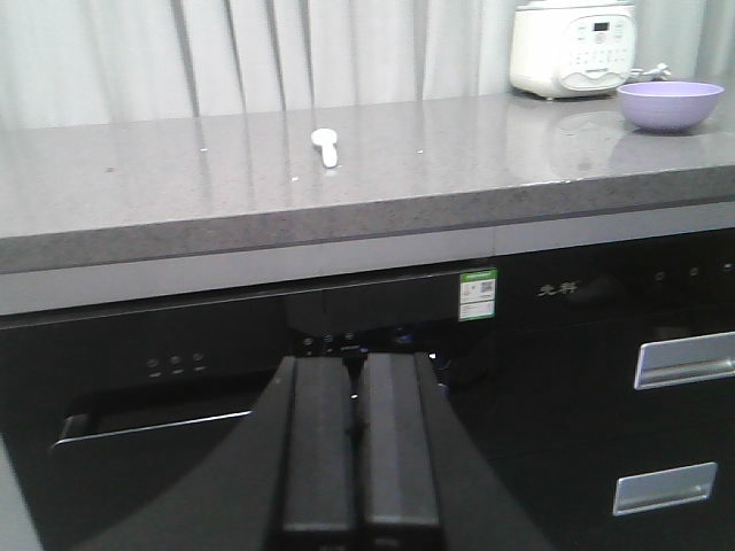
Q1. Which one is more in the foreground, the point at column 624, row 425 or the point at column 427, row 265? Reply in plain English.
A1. The point at column 427, row 265 is nearer.

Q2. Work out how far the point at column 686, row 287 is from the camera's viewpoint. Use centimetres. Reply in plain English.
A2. Around 74.0 cm.

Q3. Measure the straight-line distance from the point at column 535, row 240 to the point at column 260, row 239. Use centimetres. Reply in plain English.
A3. 32.5 cm

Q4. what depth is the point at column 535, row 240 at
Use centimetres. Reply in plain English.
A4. Its depth is about 67.8 cm.

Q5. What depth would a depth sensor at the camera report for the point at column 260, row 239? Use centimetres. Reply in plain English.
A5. 61.9 cm.

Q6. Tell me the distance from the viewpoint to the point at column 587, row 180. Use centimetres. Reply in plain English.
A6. Around 64.4 cm.

